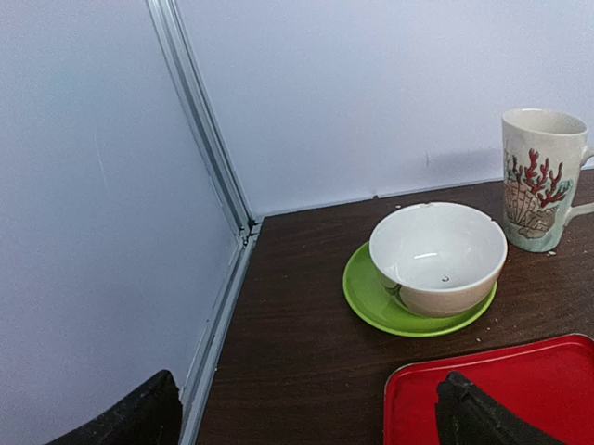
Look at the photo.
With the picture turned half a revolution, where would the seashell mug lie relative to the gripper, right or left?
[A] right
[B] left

B

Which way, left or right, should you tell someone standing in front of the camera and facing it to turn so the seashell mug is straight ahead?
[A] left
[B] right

A

